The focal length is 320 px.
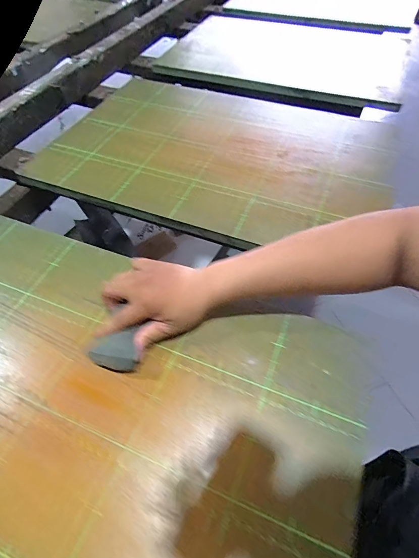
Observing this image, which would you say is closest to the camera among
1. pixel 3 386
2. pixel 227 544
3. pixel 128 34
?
pixel 227 544

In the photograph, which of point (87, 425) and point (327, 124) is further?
point (327, 124)

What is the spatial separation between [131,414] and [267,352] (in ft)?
0.504

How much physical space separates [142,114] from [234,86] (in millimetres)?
280

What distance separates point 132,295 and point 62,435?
14.6 cm

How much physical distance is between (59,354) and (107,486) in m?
0.142

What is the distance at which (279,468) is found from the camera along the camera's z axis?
288 millimetres

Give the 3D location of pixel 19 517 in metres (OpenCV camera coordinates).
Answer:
(-0.157, 0.197, 0.265)

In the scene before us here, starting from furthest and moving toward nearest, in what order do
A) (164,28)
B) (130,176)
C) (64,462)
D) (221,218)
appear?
(164,28) > (130,176) > (221,218) > (64,462)

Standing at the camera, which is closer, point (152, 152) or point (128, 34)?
point (152, 152)

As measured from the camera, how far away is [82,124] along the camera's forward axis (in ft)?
2.112

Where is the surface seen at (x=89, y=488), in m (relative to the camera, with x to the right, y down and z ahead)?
(-0.104, 0.182, 0.277)

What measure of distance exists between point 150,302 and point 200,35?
3.509ft

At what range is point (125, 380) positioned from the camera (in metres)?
0.332

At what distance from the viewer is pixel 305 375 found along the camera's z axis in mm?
335

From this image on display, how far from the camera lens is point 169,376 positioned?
1.100 feet

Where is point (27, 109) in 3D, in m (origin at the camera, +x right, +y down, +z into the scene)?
(-0.347, -0.323, 0.610)

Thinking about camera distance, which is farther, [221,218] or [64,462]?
[221,218]

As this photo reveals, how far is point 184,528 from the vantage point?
0.859 feet

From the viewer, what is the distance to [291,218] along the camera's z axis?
47.6cm

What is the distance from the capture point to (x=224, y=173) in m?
0.542

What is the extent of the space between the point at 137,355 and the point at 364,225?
25.8 centimetres

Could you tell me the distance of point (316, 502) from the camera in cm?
27.1
